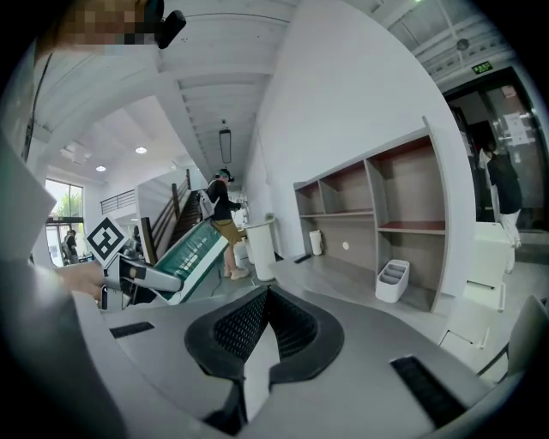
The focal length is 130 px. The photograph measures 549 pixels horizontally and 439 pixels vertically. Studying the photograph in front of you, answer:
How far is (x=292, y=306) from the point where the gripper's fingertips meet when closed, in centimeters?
3.6

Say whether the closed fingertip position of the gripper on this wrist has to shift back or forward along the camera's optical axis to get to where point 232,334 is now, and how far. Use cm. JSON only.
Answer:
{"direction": "back", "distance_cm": 4.4}

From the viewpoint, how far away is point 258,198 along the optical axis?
280.7cm

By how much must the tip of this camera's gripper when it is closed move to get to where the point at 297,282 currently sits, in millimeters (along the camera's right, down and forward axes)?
(138, 312, 562)

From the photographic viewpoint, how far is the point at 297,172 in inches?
46.59

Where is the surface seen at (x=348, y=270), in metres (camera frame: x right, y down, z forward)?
(0.433, 0.308, 0.654)

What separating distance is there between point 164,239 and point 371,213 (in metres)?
4.140

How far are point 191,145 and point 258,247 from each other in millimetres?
2420

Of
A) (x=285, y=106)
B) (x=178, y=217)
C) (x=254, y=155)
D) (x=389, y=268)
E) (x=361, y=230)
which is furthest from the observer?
(x=178, y=217)

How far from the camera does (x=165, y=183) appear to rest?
3575 millimetres

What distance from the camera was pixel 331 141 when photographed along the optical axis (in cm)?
71.3

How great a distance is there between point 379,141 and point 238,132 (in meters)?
2.690

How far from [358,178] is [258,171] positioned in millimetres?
2130

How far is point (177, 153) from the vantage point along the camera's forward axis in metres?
3.243

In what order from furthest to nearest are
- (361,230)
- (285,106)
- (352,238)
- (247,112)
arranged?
1. (247,112)
2. (285,106)
3. (352,238)
4. (361,230)

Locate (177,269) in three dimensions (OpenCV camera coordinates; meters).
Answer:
(-0.166, 0.091, 0.185)

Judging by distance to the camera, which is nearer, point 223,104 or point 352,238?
point 352,238

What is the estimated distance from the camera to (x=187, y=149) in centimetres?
211.9

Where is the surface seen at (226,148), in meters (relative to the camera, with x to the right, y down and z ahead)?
(-0.941, -1.378, 2.338)

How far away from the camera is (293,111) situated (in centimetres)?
99.1

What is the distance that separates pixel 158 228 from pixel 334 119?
4094 millimetres

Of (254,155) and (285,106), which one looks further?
(254,155)

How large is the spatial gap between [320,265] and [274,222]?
4.562 ft

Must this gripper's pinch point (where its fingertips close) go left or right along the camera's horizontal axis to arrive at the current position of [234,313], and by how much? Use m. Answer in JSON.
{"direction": "left", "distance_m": 0.018}

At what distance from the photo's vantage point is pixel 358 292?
17.95 inches

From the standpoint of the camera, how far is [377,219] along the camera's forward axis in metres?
0.420
